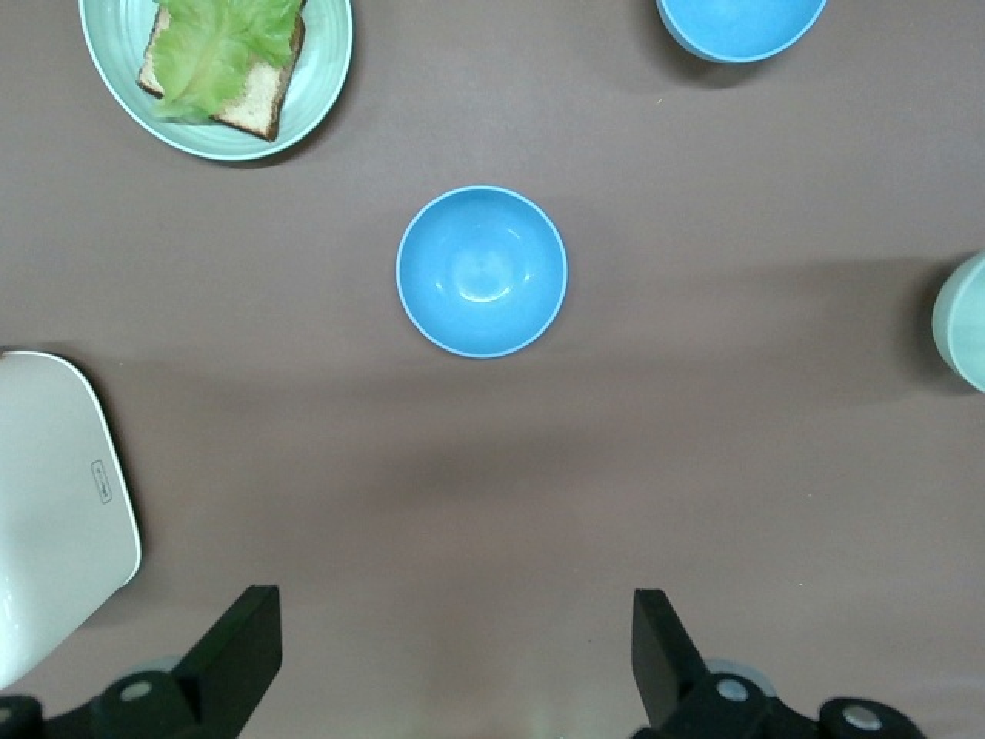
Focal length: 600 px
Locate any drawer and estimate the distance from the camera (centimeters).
No drawer in view, so I can't say.
Question for the scene: gripper goes 80 cm ahead in its facing direction — is the blue bowl near (484, 271) still beyond it?
no
